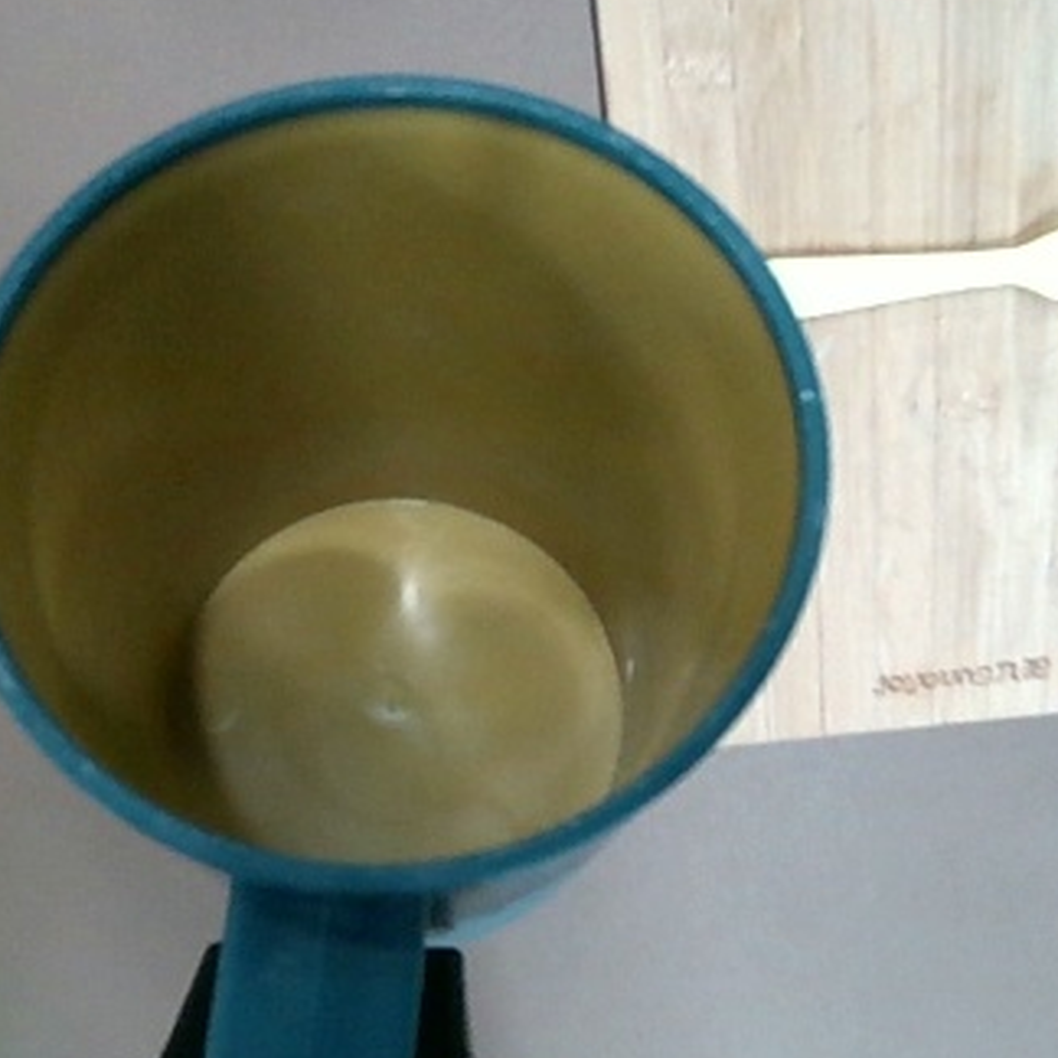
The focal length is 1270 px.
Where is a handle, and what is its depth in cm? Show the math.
Location: (311, 1040)
Edges: (210, 1035), (411, 1054)
Span in the image = √((411 - 210)² + (1054 - 1035)²) = 202 px
Real span ≈ 1.8 cm
Depth = focal length · real span / span in the image = 1270 · 1.8 / 202 = 11.3 cm
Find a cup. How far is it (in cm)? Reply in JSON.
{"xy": [383, 478], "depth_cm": 19.5}
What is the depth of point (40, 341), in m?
0.12
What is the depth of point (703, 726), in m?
0.12
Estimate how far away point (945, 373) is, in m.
0.47
